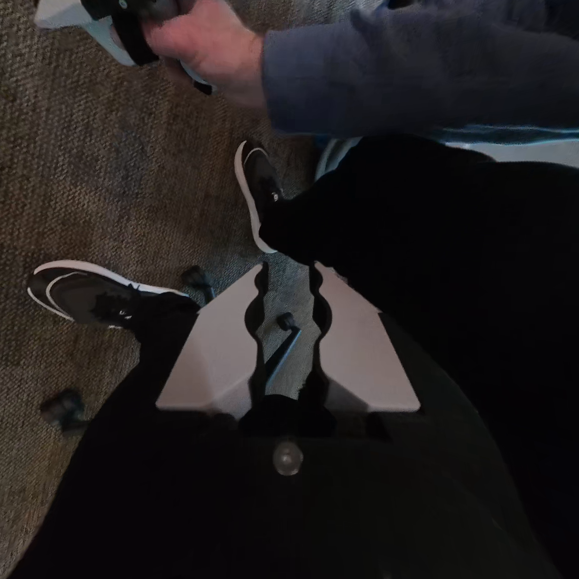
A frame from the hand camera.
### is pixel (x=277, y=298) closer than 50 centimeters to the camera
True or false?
false

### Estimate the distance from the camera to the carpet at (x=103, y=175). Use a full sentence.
In camera coordinates, the carpet at (x=103, y=175) has a depth of 49.3 centimeters.

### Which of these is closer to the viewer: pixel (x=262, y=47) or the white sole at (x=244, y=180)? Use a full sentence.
Of pixel (x=262, y=47) and the white sole at (x=244, y=180), the camera is closer to pixel (x=262, y=47).

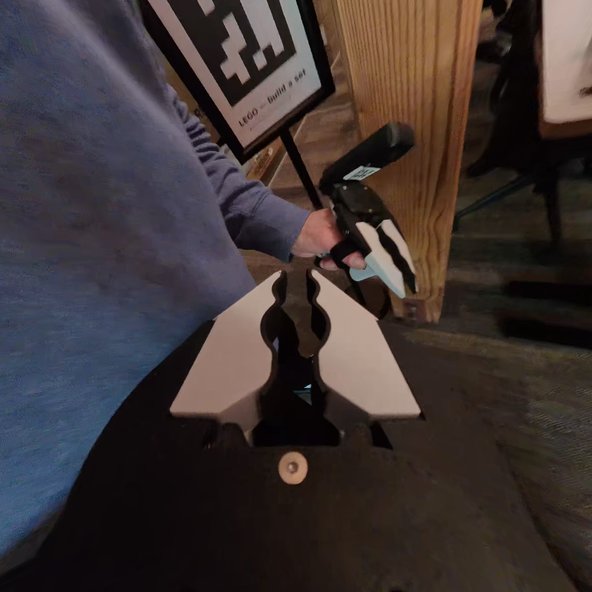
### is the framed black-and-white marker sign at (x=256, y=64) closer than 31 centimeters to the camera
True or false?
false

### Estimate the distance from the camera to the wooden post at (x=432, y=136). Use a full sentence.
In camera coordinates, the wooden post at (x=432, y=136) has a depth of 44.3 centimeters.

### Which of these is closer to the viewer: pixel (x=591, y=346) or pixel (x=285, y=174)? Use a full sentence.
Of pixel (x=591, y=346) and pixel (x=285, y=174), the camera is closer to pixel (x=591, y=346).

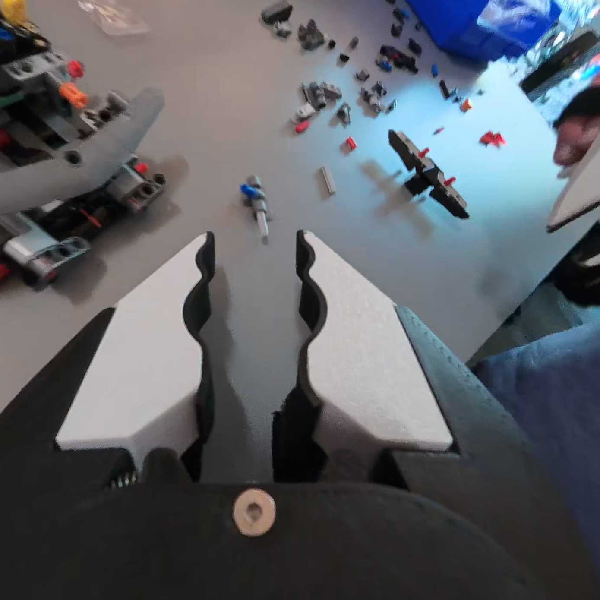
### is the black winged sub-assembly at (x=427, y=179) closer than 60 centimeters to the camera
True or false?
true

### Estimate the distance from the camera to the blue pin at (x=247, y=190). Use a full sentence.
In camera coordinates, the blue pin at (x=247, y=190) has a depth of 19.0 centimeters.

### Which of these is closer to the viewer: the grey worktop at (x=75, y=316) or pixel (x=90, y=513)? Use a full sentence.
Of the grey worktop at (x=75, y=316) and pixel (x=90, y=513), the camera is closer to pixel (x=90, y=513).

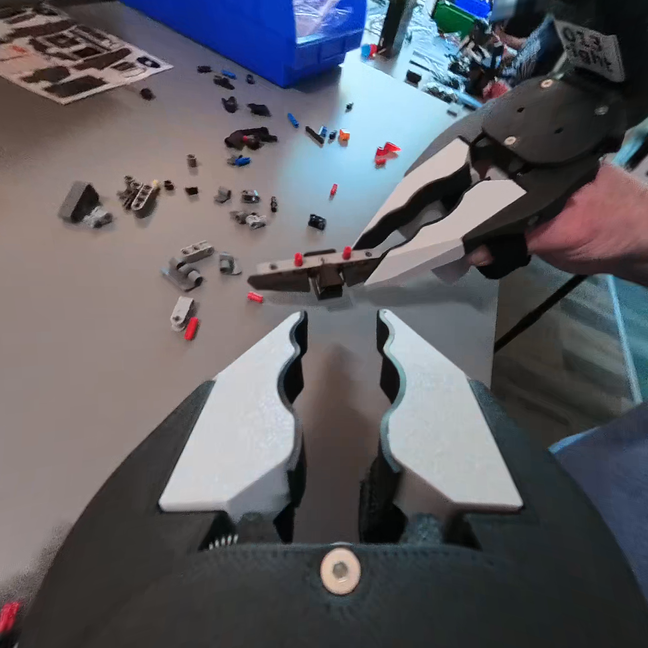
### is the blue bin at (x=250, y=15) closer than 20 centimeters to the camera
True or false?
false

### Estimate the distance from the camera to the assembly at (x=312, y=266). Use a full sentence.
In camera coordinates, the assembly at (x=312, y=266) has a depth of 21.1 centimeters.

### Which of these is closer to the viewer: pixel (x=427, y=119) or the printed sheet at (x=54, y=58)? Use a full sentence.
Of pixel (x=427, y=119) and the printed sheet at (x=54, y=58), the camera is closer to the printed sheet at (x=54, y=58).

